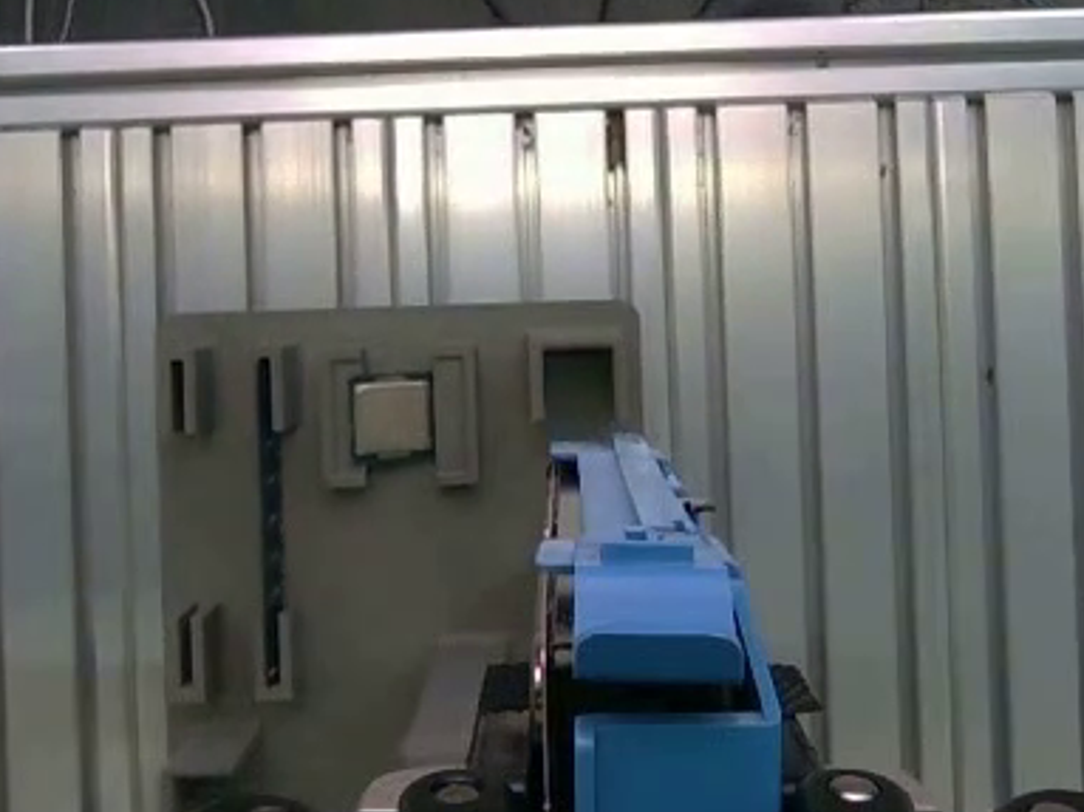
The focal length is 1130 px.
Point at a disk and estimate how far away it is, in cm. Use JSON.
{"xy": [649, 728], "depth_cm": 11.8}
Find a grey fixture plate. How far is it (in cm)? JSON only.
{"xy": [400, 524], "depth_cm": 48.1}
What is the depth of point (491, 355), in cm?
48.3
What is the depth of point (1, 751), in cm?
49.1
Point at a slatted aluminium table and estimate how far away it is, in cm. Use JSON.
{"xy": [1076, 445], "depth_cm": 49.6}
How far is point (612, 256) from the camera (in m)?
0.50
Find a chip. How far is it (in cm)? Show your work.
Position in the image: (394, 417)
Edge pixels: (391, 377), (391, 459)
Size in the image = 459 - 377 = 82 px
Real size: about 3.5 cm
Depth = focal length * real size / size in the image = 1130 * 3.5 / 82 = 48.2 cm
